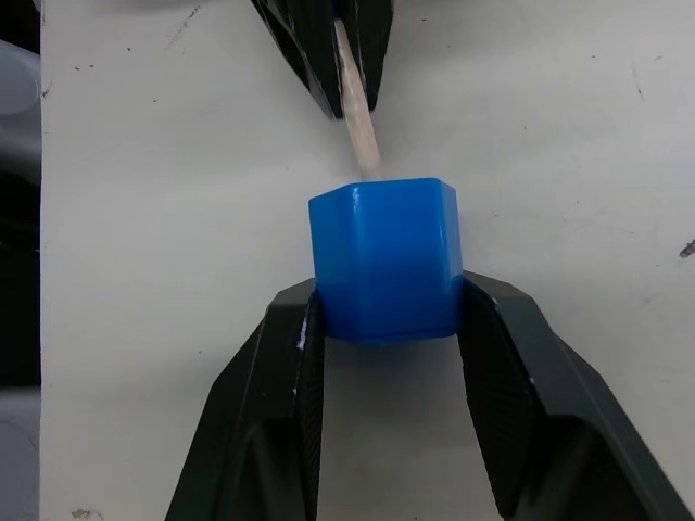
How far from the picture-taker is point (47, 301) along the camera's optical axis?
10.5cm

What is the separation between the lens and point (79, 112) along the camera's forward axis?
0.12 metres

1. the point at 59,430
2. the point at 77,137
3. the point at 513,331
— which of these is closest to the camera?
the point at 513,331

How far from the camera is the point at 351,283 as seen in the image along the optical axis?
80mm

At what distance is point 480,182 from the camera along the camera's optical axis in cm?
11.0

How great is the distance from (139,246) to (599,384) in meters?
0.10

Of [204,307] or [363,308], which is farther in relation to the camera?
[204,307]

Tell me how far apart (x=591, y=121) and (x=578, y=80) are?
1.3 centimetres

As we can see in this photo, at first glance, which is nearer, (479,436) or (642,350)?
(479,436)

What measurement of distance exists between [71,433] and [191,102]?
90mm

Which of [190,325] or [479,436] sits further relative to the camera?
[190,325]

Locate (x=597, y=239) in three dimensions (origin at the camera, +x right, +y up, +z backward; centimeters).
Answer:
(6.3, 0.4, -10.6)

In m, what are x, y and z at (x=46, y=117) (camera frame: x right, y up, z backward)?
(-0.085, 0.039, -0.119)

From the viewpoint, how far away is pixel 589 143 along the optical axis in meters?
0.11

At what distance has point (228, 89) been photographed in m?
0.12

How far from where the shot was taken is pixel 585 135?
11.4 centimetres

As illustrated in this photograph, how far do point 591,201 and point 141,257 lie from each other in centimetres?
11.6

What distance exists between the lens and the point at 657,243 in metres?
0.11

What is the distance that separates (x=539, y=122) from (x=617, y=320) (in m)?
0.06

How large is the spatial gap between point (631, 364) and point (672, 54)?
0.302 feet

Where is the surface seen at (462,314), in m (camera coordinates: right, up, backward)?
(0.022, -0.011, -0.083)

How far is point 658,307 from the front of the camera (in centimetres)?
10.2

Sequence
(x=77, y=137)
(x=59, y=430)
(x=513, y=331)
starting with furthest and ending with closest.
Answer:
(x=77, y=137) → (x=59, y=430) → (x=513, y=331)
